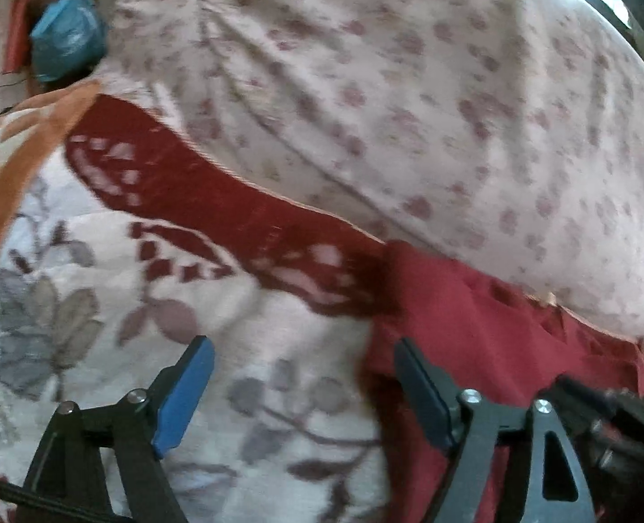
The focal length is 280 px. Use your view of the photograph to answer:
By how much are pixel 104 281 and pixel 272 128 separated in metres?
0.236

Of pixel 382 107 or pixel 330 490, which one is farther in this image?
pixel 382 107

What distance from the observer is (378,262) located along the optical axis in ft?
0.898

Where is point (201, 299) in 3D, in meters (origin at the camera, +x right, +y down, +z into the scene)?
(-0.093, 0.029, 0.199)

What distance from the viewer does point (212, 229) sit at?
0.258m

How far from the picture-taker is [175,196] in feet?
0.835

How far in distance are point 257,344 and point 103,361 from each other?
11.7cm

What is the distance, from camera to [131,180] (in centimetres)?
22.1

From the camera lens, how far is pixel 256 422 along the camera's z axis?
132mm

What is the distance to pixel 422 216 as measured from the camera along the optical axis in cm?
28.6

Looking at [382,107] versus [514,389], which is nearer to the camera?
[514,389]

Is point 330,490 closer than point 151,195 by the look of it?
Yes

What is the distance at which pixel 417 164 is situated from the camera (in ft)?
0.882

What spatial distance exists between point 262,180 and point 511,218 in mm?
297

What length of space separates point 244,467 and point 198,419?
3.7 centimetres

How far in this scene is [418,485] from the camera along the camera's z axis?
0.336 ft

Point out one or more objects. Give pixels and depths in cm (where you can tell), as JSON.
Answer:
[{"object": "flowered blanket", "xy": [122, 367], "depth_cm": 14.1}, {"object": "plain red garment", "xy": [465, 314], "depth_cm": 18.8}, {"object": "dark red patterned band", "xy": [201, 197]}, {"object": "blue plastic bag", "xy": [69, 36]}]

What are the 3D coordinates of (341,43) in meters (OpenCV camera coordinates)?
(0.029, -0.265, 0.258)
